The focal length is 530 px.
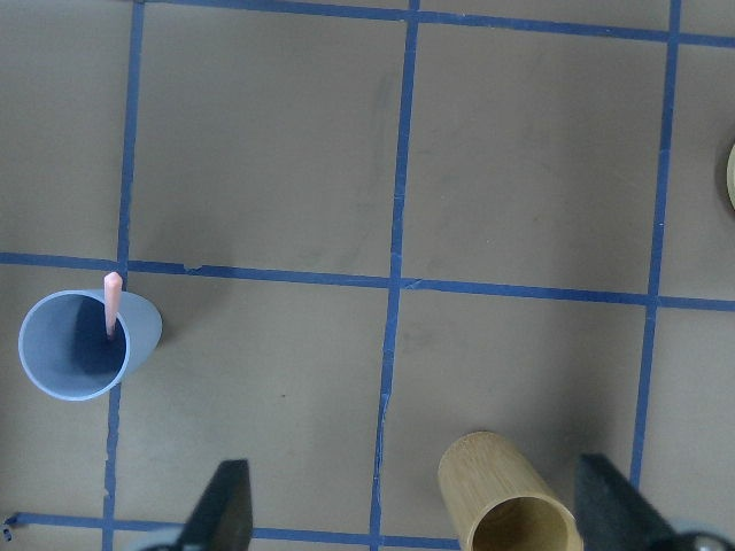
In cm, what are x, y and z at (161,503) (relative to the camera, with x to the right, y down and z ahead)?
(-19.0, 20.8, 48.6)

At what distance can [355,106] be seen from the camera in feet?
1.55

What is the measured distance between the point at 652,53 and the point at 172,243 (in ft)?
1.51

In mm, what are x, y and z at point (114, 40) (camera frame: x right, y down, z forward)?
(-224, -206, 467)

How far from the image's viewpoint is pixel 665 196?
1.576ft

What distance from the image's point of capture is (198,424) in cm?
48.3

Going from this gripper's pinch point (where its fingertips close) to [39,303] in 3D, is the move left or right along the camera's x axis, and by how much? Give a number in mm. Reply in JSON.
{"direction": "left", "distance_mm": 242}

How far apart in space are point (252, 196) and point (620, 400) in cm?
38.2

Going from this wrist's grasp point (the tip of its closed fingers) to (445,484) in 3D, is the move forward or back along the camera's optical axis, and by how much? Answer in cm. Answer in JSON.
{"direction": "forward", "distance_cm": 29.5}

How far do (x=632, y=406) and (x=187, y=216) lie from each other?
17.24 inches

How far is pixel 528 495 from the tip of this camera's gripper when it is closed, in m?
0.24

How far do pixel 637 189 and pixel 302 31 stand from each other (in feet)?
1.08

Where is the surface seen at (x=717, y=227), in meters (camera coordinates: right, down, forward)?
(0.315, -0.043, 0.482)

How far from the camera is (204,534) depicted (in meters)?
0.11

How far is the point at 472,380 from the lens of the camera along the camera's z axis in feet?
1.59

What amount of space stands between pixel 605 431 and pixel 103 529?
46.8 centimetres

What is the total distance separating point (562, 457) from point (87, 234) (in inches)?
18.63

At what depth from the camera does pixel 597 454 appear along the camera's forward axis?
0.49 m

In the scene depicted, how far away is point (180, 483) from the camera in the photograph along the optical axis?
0.48 metres

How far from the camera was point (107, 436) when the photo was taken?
48.3cm

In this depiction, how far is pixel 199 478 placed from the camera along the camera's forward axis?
48.5 centimetres

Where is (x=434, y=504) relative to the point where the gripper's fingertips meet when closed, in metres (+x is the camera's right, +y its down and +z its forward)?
(0.048, 0.152, 0.329)
